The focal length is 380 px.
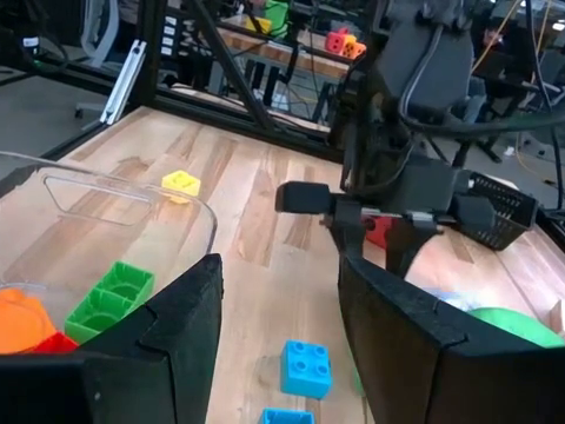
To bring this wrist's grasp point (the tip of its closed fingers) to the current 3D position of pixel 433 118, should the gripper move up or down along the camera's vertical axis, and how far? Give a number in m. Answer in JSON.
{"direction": "up", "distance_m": 0.081}

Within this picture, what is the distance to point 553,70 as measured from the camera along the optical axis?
397.4 centimetres

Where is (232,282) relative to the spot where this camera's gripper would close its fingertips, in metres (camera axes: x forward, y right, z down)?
(0.249, -0.049, 0.048)

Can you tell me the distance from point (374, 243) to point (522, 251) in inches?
10.28

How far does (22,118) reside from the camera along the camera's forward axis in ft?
7.221

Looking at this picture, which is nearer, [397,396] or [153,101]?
[397,396]

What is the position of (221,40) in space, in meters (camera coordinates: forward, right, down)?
(0.597, -0.096, -0.270)

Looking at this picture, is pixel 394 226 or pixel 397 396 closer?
pixel 397 396

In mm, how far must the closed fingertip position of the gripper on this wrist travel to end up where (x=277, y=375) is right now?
209

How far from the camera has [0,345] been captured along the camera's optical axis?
200 mm

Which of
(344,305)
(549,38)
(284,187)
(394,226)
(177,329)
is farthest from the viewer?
(549,38)

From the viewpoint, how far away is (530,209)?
60.0 cm

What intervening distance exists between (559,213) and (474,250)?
0.792 feet

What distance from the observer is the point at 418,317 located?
70mm

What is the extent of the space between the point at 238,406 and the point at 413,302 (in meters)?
0.224

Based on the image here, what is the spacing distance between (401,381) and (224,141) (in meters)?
0.584

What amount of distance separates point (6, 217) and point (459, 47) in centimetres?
34.0

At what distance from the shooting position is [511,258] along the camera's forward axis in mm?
559

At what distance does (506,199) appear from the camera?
25.87 inches

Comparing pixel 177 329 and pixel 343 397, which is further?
pixel 343 397

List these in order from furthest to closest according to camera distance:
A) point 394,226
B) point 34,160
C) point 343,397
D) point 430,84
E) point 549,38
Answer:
point 549,38 > point 394,226 > point 343,397 > point 430,84 > point 34,160

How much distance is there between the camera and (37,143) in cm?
201.5

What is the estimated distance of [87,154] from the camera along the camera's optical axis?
1.536 ft

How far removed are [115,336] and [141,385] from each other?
0.016 m

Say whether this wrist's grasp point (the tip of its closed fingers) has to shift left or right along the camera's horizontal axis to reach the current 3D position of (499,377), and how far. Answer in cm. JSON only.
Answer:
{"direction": "right", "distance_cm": 2.5}

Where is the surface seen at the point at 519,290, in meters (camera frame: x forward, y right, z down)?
(0.494, 0.289, 0.096)

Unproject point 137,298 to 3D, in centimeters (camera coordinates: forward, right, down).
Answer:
(25.2, -9.8, 5.8)
